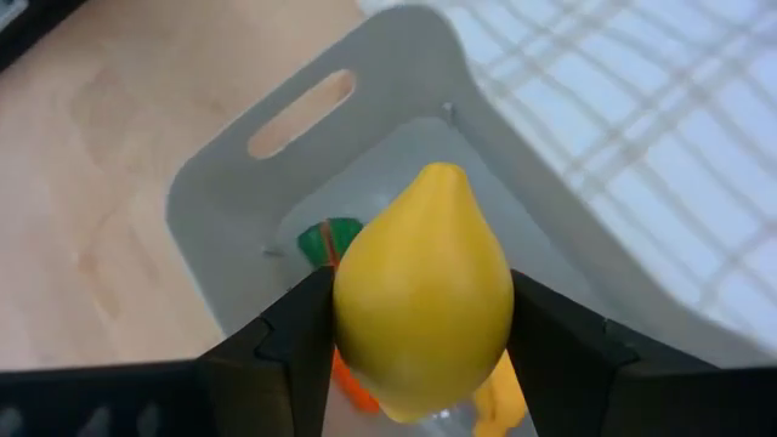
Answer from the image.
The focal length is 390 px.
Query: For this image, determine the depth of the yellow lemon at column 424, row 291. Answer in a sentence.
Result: The yellow lemon at column 424, row 291 is at a depth of 8 cm.
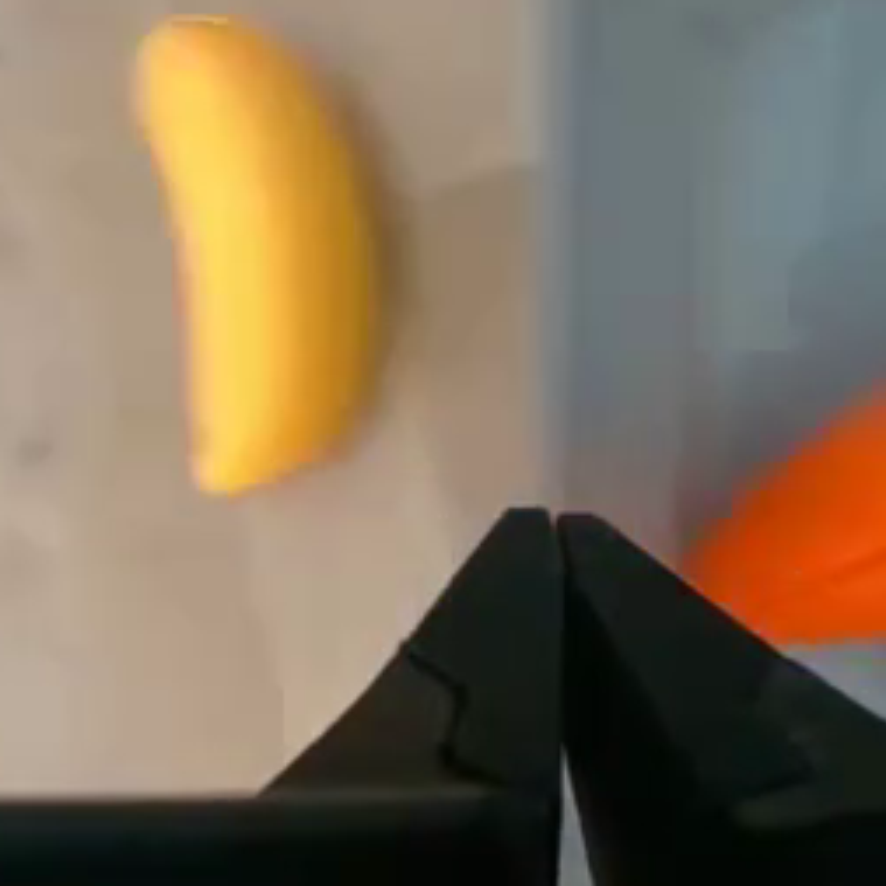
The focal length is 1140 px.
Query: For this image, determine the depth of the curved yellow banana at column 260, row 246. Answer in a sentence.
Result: The curved yellow banana at column 260, row 246 is at a depth of 20 cm.
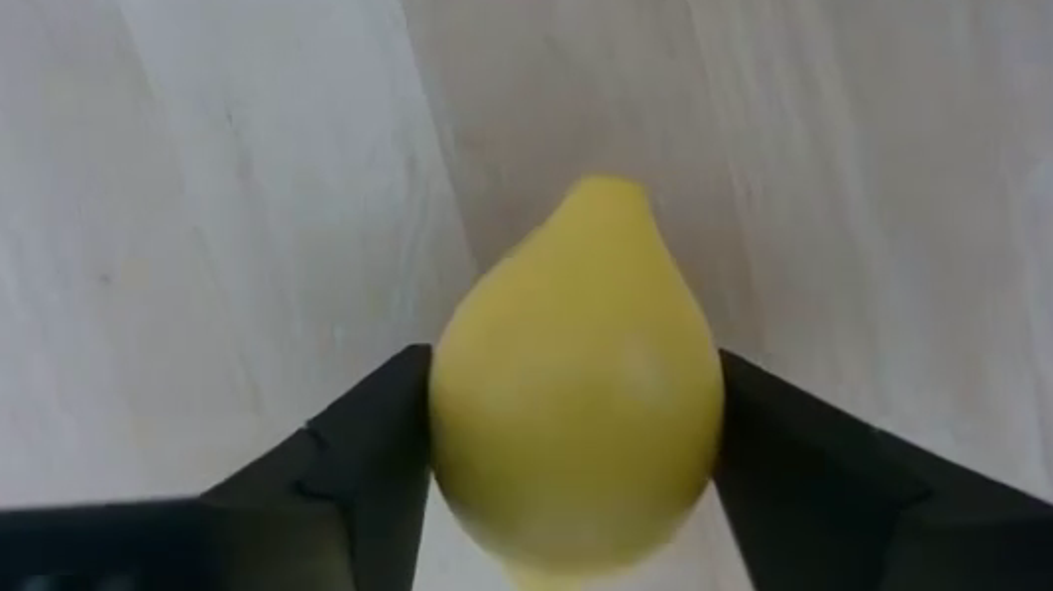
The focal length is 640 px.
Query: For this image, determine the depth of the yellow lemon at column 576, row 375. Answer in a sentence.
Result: The yellow lemon at column 576, row 375 is at a depth of 8 cm.
